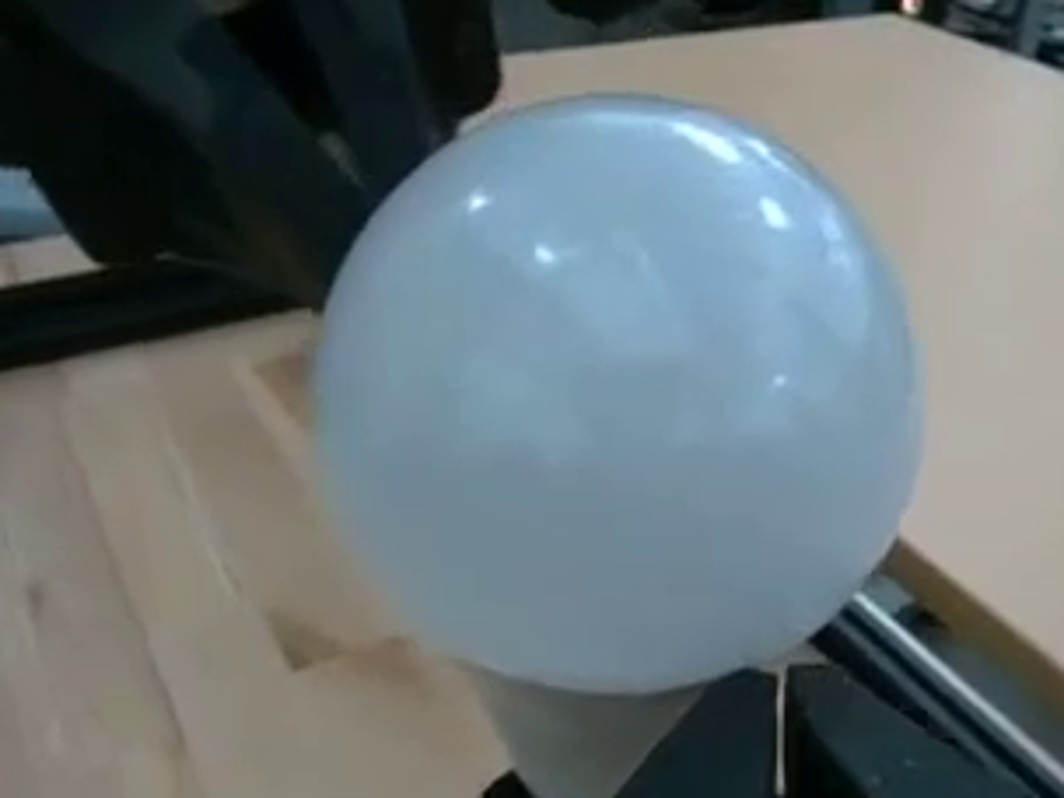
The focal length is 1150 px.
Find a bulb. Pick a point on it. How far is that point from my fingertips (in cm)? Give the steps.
Where the fingertips would meet: pixel (804, 712), depth ≈ 10.9 cm
Bulb: pixel (621, 376), depth ≈ 9.7 cm
Ahead = object depth - fingertip depth = 9.7 - 10.9 = -1.2 cm
Right of the fingertips ≈ -1.7 cm
Down from the fingertips ≈ -3.0 cm
Straight-line distance = √(ahead² + right² + down²) = √((-1.2)² + (-1.7)² + (-3.0)²) = 3.7 cm
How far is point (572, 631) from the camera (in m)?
0.10
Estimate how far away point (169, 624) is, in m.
0.48
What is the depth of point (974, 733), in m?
0.46
